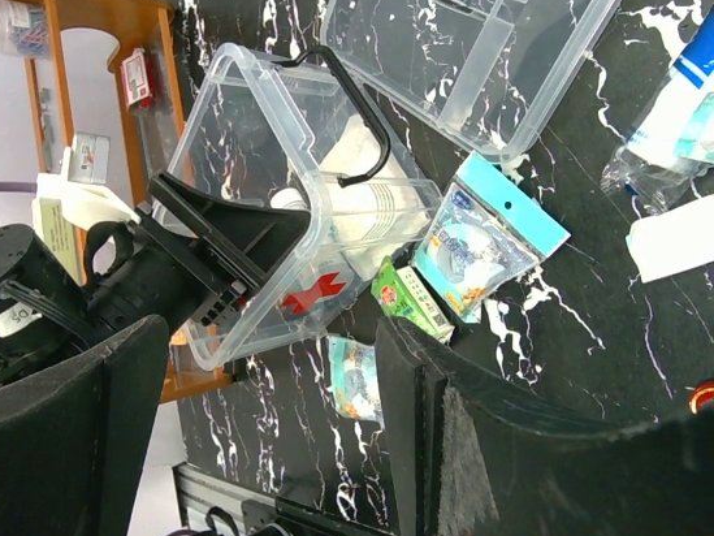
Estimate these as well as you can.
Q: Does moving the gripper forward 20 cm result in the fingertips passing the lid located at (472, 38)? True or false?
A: false
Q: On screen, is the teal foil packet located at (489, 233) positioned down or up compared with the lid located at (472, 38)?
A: down
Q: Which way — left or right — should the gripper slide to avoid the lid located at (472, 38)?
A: left
